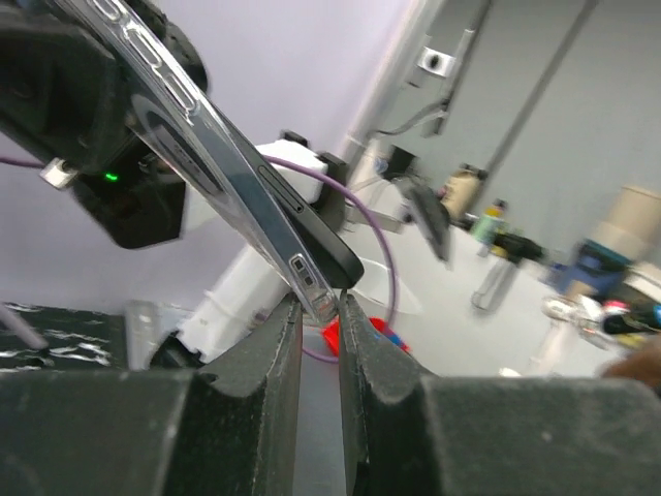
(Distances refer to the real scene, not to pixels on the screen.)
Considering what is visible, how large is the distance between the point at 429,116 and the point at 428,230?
204 mm

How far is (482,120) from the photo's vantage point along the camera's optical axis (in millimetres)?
2911

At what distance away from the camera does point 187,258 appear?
789 mm

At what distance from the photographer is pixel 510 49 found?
2827 millimetres

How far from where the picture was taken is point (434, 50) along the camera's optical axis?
2.409ft

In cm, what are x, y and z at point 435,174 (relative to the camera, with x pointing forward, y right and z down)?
(314.9, 87.6, -60.1)

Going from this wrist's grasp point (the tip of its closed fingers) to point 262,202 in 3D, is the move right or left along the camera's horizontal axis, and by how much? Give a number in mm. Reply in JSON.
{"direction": "left", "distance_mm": 18}

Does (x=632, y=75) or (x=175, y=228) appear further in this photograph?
(x=632, y=75)

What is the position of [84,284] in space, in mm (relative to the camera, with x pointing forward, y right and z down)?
(709, -422, 59)

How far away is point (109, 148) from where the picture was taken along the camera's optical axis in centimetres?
16.4

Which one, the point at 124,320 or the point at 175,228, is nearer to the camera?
the point at 175,228

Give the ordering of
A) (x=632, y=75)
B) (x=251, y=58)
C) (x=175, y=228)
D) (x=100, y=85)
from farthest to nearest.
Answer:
(x=632, y=75) → (x=251, y=58) → (x=175, y=228) → (x=100, y=85)

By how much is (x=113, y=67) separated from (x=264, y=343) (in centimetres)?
9.8

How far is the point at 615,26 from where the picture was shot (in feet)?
7.686

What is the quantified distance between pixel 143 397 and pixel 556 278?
2429 mm

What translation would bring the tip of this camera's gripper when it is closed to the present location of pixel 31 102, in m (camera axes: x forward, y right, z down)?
(0.010, -0.114, -0.077)

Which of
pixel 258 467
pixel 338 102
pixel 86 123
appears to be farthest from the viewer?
pixel 338 102

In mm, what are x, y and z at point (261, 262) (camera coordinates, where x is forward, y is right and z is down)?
(501, -75, 14)

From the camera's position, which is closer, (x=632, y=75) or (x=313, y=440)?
(x=313, y=440)

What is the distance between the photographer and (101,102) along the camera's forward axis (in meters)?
0.141

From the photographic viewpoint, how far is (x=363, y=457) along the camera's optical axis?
0.202 feet

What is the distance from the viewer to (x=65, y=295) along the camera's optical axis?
2.302 ft

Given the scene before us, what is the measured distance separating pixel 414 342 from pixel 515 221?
3.358ft

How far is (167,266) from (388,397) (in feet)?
2.612

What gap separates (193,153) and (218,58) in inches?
22.10

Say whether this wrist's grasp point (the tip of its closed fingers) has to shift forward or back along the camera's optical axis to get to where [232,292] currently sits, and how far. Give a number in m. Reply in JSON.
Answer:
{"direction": "forward", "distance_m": 0.353}

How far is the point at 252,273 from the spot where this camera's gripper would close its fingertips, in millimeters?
362
